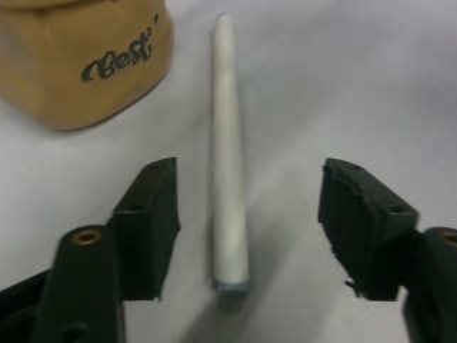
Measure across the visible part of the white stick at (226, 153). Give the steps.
Real span ≈ 1.3 cm
Endpoints: (211, 153), (241, 153)
Span in pixels = 241 − 211 = 30 px
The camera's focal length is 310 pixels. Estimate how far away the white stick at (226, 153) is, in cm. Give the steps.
Depth = focal length × real span / span in pixels = 310 × 1.3 / 30 = 13.4 cm
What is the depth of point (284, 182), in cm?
13.9
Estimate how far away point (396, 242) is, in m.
0.07
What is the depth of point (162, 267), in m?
0.08
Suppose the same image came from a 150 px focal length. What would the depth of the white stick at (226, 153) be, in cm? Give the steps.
Depth = focal length × real span / span in pixels = 150 × 1.3 / 30 = 6.5 cm
